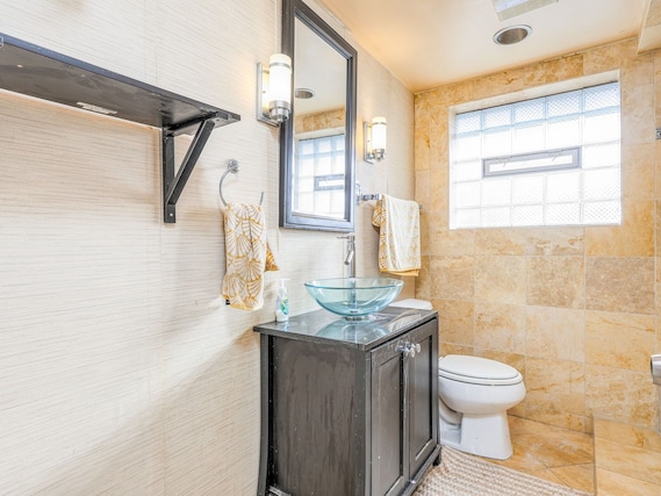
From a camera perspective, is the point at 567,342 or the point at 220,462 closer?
the point at 220,462

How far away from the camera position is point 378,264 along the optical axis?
2288 millimetres

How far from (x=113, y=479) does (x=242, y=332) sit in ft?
1.82

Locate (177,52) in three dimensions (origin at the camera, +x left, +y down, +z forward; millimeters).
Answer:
(489, -625, 1186)

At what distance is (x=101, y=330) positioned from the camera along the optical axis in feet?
3.29

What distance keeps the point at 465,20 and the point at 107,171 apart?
6.14 ft

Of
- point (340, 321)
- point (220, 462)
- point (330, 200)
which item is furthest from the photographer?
point (330, 200)

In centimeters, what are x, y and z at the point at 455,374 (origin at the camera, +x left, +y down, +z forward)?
(-69, 69, 196)

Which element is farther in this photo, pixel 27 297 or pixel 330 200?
pixel 330 200

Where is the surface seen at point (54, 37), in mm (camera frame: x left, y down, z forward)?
(670, -511, 913)

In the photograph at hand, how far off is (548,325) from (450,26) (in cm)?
187

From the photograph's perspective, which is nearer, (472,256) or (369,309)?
(369,309)

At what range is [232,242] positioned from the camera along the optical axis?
1.29m

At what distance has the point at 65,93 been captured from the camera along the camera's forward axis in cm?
88

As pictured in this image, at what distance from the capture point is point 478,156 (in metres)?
2.63

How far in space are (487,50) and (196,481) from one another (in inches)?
102

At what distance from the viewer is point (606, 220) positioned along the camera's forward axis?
2.14 m

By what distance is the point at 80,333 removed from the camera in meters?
0.96

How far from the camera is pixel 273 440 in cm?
144

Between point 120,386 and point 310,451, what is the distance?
0.70 metres

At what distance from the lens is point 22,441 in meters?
0.87

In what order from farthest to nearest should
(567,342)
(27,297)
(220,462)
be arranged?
(567,342) > (220,462) > (27,297)

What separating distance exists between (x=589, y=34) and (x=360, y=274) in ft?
6.13
